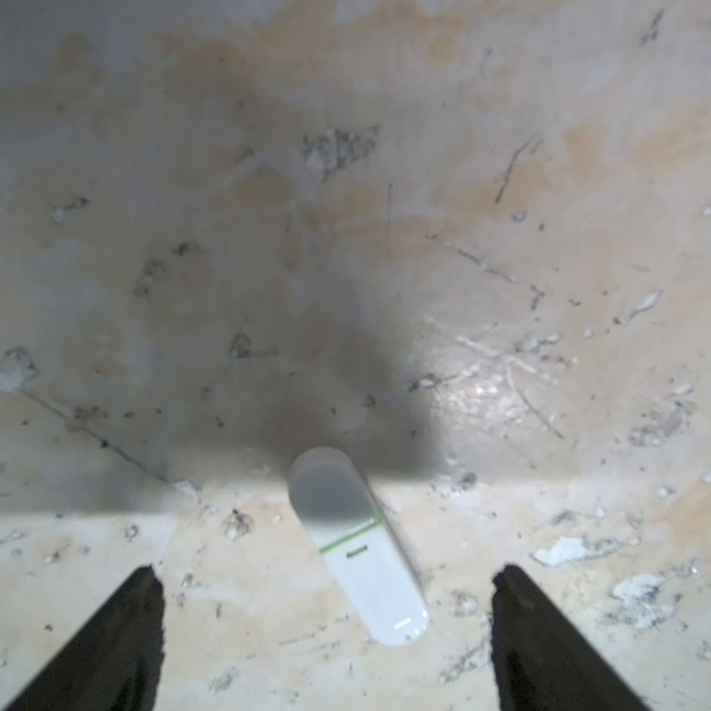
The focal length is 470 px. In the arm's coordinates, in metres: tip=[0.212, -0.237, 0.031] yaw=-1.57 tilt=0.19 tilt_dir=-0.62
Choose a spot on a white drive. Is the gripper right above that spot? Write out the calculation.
White drive: at (358, 549)
Spot straight below the gripper: (337, 535)
Offset right in the image ≈ 0.005 m
Offset up in the image ≈ -0.004 m
Image right, in the arm's axes = (cos(yaw), sin(yaw)) = (cos(-1.57), sin(-1.57)) = (0.001, -1.000)
Image up, in the arm's axes = (-sin(yaw), cos(yaw)) = (1.000, 0.001)
Move = offset right * image right + offset up * image up = 0.005 * (0.001, -1.000) + (-0.004) * (1.000, 0.001) = (-0.004, -0.005) m
Target = tip + move = (0.212, -0.237) + (-0.004, -0.005) = (0.208, -0.242) m
Length of the move = sqrt((-0.004)^2 + (-0.005)^2) = 0.006 m
Lined up (within 0.02 m)? 0.006 < 0.02, so yes
